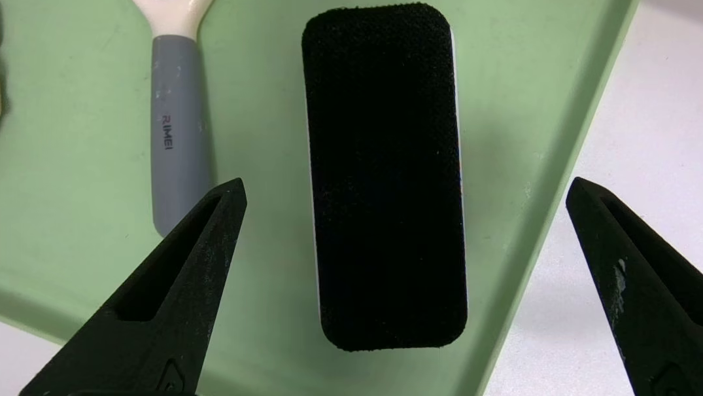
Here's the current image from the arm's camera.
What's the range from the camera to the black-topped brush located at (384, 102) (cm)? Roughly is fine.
16 centimeters
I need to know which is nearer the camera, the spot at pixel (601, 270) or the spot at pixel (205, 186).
the spot at pixel (601, 270)
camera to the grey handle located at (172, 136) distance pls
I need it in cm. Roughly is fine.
17 centimeters
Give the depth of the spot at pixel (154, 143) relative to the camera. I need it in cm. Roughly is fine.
17 centimeters
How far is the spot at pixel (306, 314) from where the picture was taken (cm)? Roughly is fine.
19 centimeters
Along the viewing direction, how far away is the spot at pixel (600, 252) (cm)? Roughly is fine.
10 centimeters
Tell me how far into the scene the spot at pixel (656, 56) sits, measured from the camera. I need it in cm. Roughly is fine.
18 centimeters
